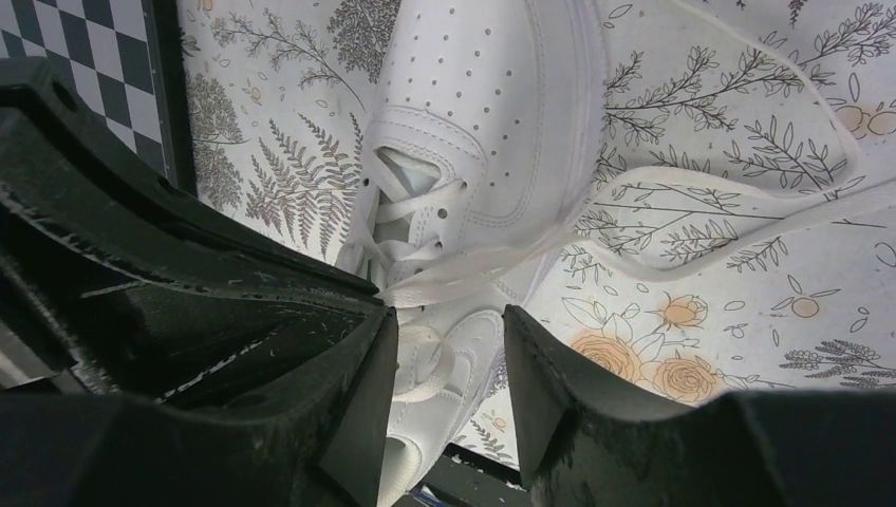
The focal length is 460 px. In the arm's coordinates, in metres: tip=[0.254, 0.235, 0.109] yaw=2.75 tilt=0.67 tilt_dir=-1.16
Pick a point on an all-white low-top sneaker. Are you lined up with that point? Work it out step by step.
All-white low-top sneaker: at (483, 132)
Going straight down, the gripper lands at: (509, 260)
Gap right in the image ≈ -0.012 m
Gap up in the image ≈ 0.050 m
Image right, in the arm's axes = (cos(yaw), sin(yaw)) = (cos(2.75), sin(2.75)) = (-0.924, 0.382)
Image up, in the arm's axes = (-sin(yaw), cos(yaw)) = (-0.382, -0.924)
Move = gap right · image right + gap up · image up = -0.012 · (-0.924, 0.382) + 0.050 · (-0.382, -0.924) = (-0.008, -0.051) m
Target = tip + move = (0.254, 0.235) + (-0.008, -0.051) = (0.246, 0.184) m
Distance to move = √((-0.008)² + (-0.051)²) = 0.052 m
Lined up (within 0.02 m)? 0.052 ≥ 0.02, so no
